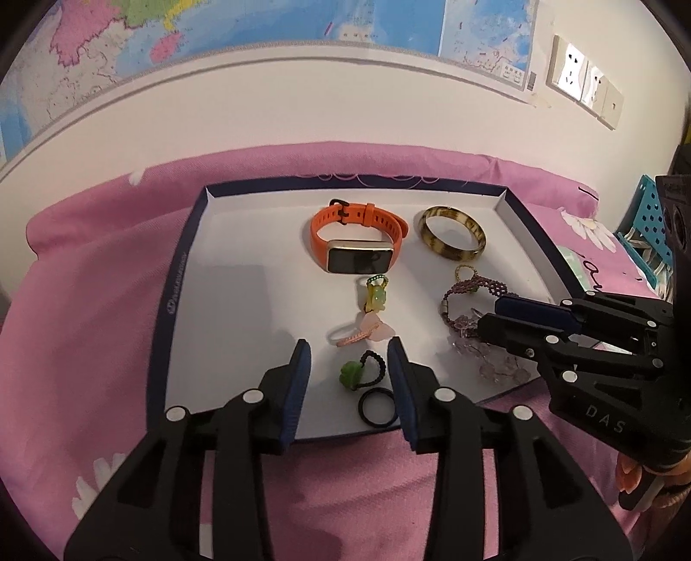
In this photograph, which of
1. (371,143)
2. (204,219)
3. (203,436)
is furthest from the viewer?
(371,143)

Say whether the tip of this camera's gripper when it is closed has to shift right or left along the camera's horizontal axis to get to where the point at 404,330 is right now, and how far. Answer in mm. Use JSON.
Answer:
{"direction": "right", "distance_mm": 35}

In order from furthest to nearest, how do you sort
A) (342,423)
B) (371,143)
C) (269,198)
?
(371,143) → (269,198) → (342,423)

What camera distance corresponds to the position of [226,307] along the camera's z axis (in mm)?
154

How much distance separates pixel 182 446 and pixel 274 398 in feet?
0.115

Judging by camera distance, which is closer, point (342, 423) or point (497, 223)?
point (342, 423)

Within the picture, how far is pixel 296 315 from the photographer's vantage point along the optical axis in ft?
0.514

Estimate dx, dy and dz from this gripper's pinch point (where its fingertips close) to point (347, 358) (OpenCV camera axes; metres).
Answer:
(0.000, 0.010, 0.013)

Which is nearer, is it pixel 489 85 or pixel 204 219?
pixel 204 219

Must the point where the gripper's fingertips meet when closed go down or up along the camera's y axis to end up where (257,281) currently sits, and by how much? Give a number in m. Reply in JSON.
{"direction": "up", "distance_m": 0.033}

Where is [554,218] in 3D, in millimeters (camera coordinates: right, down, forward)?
(285, -82, 278)

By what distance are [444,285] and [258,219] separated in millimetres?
153

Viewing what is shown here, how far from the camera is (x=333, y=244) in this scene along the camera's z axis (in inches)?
6.39

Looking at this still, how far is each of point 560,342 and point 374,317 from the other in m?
0.105

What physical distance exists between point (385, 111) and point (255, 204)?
0.169 meters

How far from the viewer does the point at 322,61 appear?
0.625 feet

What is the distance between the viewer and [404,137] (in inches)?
10.48

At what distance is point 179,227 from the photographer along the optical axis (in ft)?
0.646

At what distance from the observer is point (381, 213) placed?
199 mm

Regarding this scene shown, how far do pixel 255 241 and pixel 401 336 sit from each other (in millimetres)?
124

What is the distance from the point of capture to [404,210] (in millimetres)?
228

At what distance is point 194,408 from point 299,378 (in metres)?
0.072

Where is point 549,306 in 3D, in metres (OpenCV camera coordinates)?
(0.117, 0.016, 0.122)

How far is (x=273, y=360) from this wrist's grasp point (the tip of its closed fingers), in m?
0.043

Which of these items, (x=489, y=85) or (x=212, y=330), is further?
(x=489, y=85)

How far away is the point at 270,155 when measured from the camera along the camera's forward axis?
23.8 centimetres

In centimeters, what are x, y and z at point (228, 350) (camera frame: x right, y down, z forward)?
(-6.9, 4.1, 13.7)
